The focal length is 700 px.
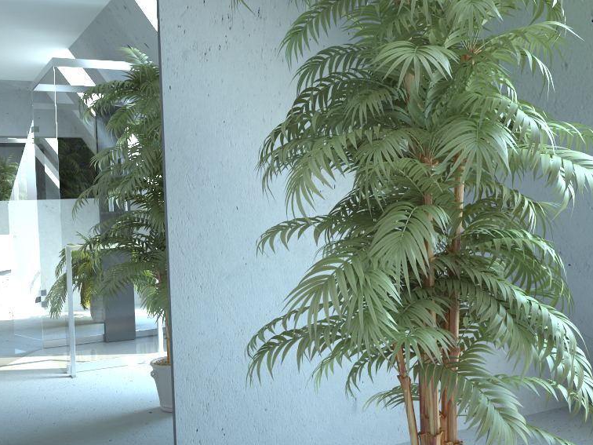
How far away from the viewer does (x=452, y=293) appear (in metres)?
1.83

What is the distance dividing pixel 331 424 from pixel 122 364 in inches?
37.5

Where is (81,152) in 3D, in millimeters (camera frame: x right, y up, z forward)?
(-772, 250, 2459)

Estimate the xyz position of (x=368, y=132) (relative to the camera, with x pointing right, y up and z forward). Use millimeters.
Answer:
(165, 208, 1616)

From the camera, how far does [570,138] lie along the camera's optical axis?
1993mm

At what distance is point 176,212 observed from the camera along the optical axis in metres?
2.62

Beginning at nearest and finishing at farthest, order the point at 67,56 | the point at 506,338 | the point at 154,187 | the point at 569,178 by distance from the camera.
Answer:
1. the point at 569,178
2. the point at 506,338
3. the point at 67,56
4. the point at 154,187

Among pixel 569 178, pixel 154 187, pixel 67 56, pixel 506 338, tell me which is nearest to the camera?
pixel 569 178

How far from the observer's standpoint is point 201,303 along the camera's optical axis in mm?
2670

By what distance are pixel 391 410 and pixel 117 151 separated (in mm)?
1645

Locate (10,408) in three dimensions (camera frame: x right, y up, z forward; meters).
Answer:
(-0.99, -0.64, 2.35)

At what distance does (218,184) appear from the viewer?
2700 millimetres

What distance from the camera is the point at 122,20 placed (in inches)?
99.5

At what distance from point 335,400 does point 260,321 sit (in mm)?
506

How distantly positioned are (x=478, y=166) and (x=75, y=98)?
5.17 feet

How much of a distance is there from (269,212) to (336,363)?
2.35 feet

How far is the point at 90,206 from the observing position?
8.12 ft

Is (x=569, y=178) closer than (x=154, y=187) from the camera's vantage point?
Yes

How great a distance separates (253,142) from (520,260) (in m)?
1.30

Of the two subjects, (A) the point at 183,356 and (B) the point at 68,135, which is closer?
(B) the point at 68,135

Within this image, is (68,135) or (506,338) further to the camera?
(68,135)

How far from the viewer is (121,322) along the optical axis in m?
2.53

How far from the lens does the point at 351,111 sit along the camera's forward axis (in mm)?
1752
